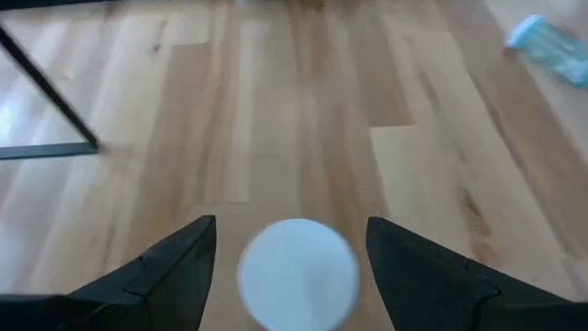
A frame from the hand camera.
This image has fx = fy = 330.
How far apart are the jaw tips and the bottle seen at x=538, y=38? Round it.
approx. 0.27 m
